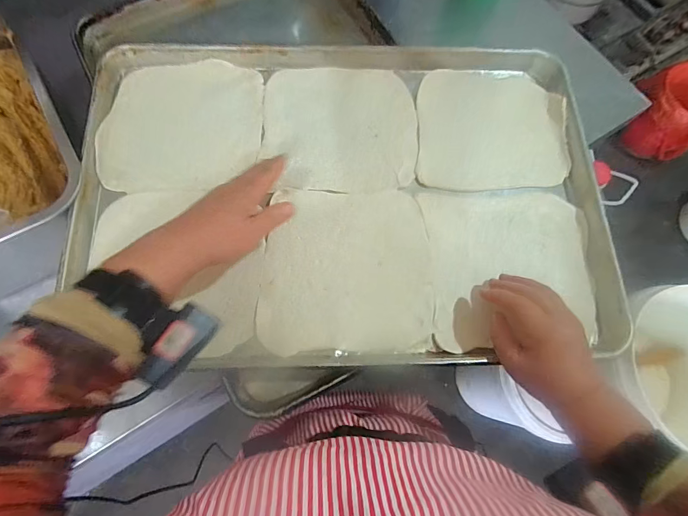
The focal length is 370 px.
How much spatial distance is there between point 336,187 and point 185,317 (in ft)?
0.795

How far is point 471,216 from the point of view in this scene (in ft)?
1.506

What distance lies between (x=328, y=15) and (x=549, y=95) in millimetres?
340

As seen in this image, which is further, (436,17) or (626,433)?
(436,17)

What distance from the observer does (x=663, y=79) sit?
1481mm

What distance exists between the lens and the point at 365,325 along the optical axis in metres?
0.402

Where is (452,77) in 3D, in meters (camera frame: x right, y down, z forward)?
(0.144, -0.242, 0.520)

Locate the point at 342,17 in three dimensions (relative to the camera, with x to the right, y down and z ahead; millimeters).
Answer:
(-6, -368, 581)

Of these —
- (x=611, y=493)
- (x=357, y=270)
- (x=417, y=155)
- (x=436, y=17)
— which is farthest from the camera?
(x=436, y=17)

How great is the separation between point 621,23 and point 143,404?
5.821 feet

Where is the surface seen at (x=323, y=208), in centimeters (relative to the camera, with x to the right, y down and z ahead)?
(-2.6, -5.8, 43.8)

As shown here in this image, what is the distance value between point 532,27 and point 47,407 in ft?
3.070

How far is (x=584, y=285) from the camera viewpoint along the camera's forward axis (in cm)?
45.2

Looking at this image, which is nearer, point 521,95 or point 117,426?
point 117,426

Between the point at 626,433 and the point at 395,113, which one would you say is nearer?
the point at 626,433

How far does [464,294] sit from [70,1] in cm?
85.4

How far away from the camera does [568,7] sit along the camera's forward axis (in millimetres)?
1230

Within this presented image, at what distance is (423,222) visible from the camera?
1.463 feet

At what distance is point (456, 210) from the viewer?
0.459m

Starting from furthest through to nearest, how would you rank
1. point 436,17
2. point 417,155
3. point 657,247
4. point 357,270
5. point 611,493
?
point 657,247, point 436,17, point 417,155, point 357,270, point 611,493

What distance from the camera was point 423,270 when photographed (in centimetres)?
42.5

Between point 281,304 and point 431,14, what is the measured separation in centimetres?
72.6

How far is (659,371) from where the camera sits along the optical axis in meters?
0.836
